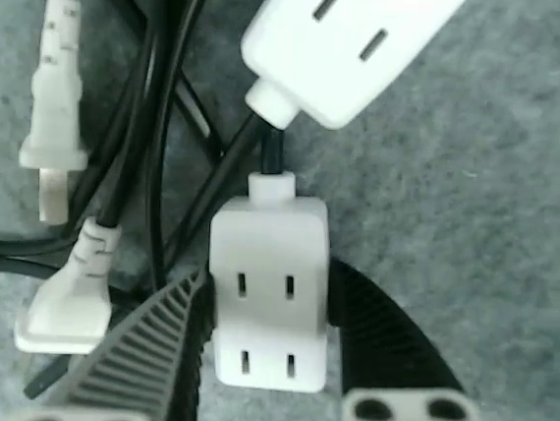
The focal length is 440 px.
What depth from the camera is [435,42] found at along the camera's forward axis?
105 millimetres

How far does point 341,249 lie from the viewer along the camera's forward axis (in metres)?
0.126

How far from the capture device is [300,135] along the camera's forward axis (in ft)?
0.382

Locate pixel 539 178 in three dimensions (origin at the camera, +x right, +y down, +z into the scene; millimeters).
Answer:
(65, -8, 112)

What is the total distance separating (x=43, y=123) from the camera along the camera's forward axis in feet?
0.337

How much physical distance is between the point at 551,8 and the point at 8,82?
139mm

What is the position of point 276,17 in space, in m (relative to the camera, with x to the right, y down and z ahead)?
(-0.001, -0.037, 0.085)

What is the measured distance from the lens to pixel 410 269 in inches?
4.92

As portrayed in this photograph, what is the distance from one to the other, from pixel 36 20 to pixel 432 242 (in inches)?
4.76

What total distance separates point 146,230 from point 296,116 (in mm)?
49

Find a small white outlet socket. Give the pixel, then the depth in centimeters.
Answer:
[266,260], 10.4 centimeters

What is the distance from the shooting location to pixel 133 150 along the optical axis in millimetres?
107

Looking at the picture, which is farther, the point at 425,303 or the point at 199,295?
the point at 425,303

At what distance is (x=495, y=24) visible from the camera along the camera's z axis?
0.102m

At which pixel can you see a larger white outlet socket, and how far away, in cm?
(355, 34), 8.4 cm

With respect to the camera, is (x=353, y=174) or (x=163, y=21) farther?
(x=353, y=174)

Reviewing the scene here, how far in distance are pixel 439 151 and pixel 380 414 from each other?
0.066 metres

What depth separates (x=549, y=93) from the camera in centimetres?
10.5
